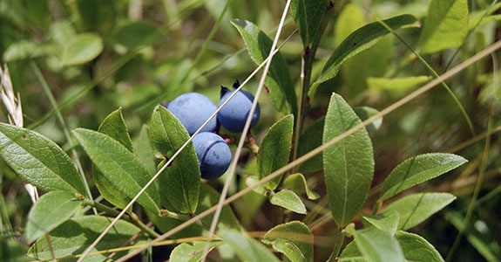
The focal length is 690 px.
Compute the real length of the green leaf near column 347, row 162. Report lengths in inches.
Around 0.8 inches
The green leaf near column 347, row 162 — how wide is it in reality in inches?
Around 0.3 inches
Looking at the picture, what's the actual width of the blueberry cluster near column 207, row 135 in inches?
Around 0.6 inches
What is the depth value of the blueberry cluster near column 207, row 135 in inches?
Around 4.5 inches
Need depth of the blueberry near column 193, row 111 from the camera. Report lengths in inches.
Around 4.6 inches
